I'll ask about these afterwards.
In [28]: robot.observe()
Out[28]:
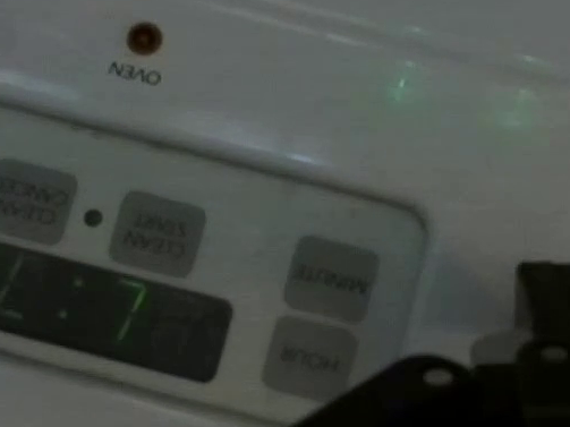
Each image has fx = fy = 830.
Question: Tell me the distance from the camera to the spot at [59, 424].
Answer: 7.4 inches.

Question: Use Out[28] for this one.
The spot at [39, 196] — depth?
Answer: 7.7 inches.

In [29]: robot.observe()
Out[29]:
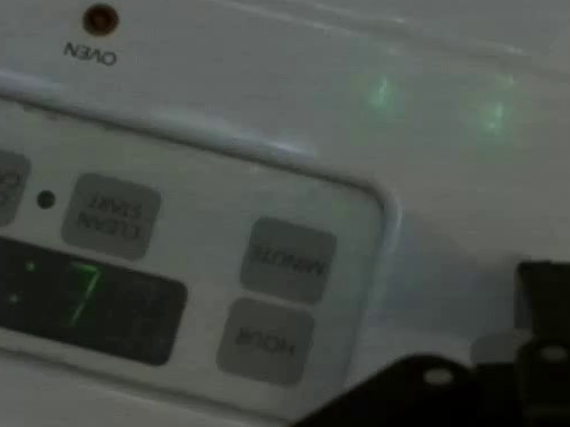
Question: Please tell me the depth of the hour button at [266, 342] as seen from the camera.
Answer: 7.2 inches.

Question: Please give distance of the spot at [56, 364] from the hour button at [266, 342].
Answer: 1.8 inches.

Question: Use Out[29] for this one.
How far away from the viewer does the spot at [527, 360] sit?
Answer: 4.8 inches.

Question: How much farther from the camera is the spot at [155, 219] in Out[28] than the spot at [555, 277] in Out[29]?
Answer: 1.5 inches.

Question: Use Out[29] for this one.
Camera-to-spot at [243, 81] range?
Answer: 7.4 inches.

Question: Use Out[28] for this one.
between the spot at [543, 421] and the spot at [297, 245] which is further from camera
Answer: The spot at [297, 245].

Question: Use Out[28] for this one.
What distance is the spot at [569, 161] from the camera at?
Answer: 7.0 inches.

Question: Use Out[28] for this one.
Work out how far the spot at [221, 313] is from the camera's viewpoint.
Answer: 7.4 inches.

